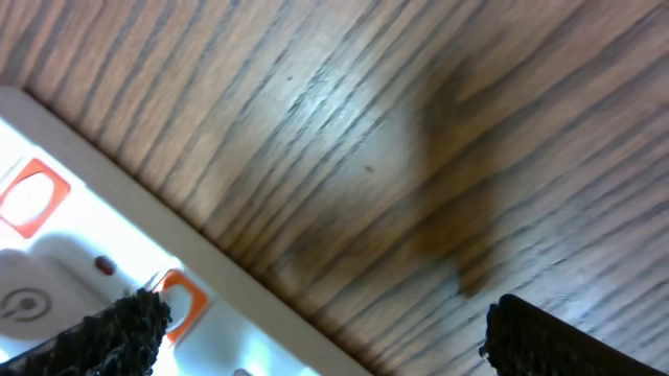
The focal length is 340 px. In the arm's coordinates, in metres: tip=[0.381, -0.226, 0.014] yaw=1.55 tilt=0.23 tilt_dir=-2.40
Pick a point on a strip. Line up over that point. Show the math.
Strip: pixel (232, 274)
Where the gripper would land: (341, 272)
Error right in the picture ≈ -0.036 m
Error up in the picture ≈ 0.000 m
Picture right, in the arm's axes = (cos(yaw), sin(yaw)) = (cos(1.55), sin(1.55)) = (0.021, 1.000)
Picture up, in the arm's axes = (-sin(yaw), cos(yaw)) = (-1.000, 0.021)
Move = error right × picture right + error up × picture up = -0.036 × (0.021, 1.000) + 0.000 × (-1.000, 0.021) = (-0.001, -0.036) m
Goal = tip + move = (0.381, -0.226) + (-0.001, -0.036) = (0.380, -0.262) m
Length of the move = √((-0.001)² + (-0.036)²) = 0.036 m
Lined up already (within 0.02 m)? 0.036 ≥ 0.02, so no
